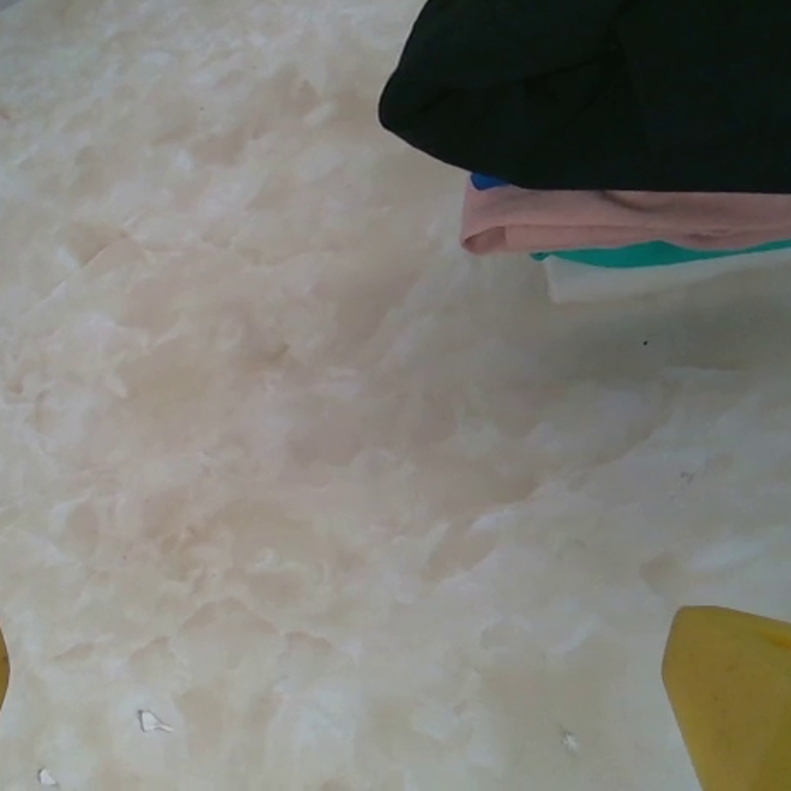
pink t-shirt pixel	(606, 223)
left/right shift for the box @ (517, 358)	not in this picture
